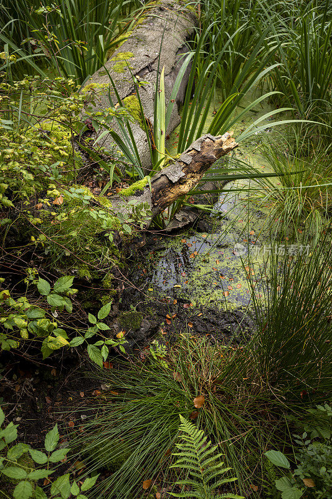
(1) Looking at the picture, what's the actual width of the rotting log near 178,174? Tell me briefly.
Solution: The breadth of the rotting log near 178,174 is about 0.17 m.
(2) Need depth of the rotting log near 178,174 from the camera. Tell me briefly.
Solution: The rotting log near 178,174 has a depth from the camera of 2.31 m.
